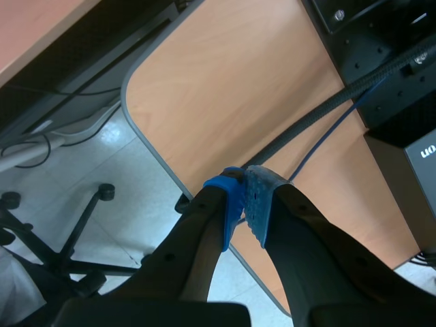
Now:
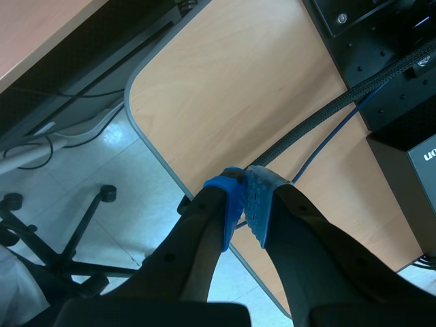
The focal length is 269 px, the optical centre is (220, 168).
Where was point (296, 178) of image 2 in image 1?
[293, 176]
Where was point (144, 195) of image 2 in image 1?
[143, 194]
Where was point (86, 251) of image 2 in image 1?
[85, 249]
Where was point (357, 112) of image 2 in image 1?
[355, 109]
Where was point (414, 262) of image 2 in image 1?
[411, 259]
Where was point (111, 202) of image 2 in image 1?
[109, 201]
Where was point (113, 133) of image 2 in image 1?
[111, 131]
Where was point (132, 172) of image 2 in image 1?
[130, 171]
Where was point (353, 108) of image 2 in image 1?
[350, 105]
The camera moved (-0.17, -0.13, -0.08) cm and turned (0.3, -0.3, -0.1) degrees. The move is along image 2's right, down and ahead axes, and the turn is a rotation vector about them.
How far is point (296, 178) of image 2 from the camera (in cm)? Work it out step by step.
Same point in image 1: (293, 176)
Lens distortion: small
Without the rotation = (293, 176) rotated by (-0.3, 0.3, 0.1) degrees = (295, 178)
Disparity in x = 295 - 296 = -1 px, too small to triangulate
Depth by eye ~ 35.5 cm
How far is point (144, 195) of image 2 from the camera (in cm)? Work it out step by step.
Same point in image 1: (143, 194)
Lens distortion: small
Without the rotation = (143, 194) rotated by (-0.3, 0.3, 0.1) degrees = (144, 195)
Disparity in x = 144 - 144 = 0 px, too small to triangulate
Depth by eye ~ 112.0 cm
